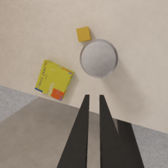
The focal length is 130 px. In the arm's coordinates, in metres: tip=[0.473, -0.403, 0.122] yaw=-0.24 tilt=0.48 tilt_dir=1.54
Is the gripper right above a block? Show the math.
Block: pixel (84, 34)
Going straight down, the gripper lands at: (102, 70)
Error right in the image ≈ -0.044 m
Error up in the image ≈ 0.087 m
Image right, in the arm's axes = (cos(yaw), sin(yaw)) = (cos(-0.24), sin(-0.24)) = (0.971, -0.238)
Image up, in the arm's axes = (-sin(yaw), cos(yaw)) = (0.238, 0.971)
Move = error right × image right + error up × image up = -0.044 × (0.971, -0.238) + 0.087 × (0.238, 0.971) = (-0.022, 0.095) m
Target = tip + move = (0.473, -0.403) + (-0.022, 0.095) = (0.451, -0.308) m
Length of the move = √((-0.022)² + 0.095²) = 0.098 m
Lined up (within 0.02 m)? 0.098 ≥ 0.02, so no
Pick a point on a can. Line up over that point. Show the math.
Can: pixel (98, 58)
Going straight down, the gripper lands at: (102, 70)
Error right in the image ≈ -0.001 m
Error up in the image ≈ 0.040 m
Image right, in the arm's axes = (cos(yaw), sin(yaw)) = (cos(-0.24), sin(-0.24)) = (0.971, -0.238)
Image up, in the arm's axes = (-sin(yaw), cos(yaw)) = (0.238, 0.971)
Move = error right × image right + error up × image up = -0.001 × (0.971, -0.238) + 0.040 × (0.238, 0.971) = (0.009, 0.039) m
Target = tip + move = (0.473, -0.403) + (0.009, 0.039) = (0.482, -0.364) m
Length of the move = √(0.009² + 0.039²) = 0.040 m
Lined up before moving (within 0.02 m)? 0.040 ≥ 0.02, so no
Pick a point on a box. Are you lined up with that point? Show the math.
Box: pixel (53, 79)
Going straight down, the gripper lands at: (102, 70)
Error right in the image ≈ -0.126 m
Error up in the image ≈ -0.027 m
Image right, in the arm's axes = (cos(yaw), sin(yaw)) = (cos(-0.24), sin(-0.24)) = (0.971, -0.238)
Image up, in the arm's axes = (-sin(yaw), cos(yaw)) = (0.238, 0.971)
Move = error right × image right + error up × image up = -0.126 × (0.971, -0.238) + (-0.027) × (0.238, 0.971) = (-0.129, 0.004) m
Target = tip + move = (0.473, -0.403) + (-0.129, 0.004) = (0.344, -0.399) m
Length of the move = √((-0.129)² + 0.004²) = 0.129 m
Lined up (within 0.02 m)? 0.129 ≥ 0.02, so no
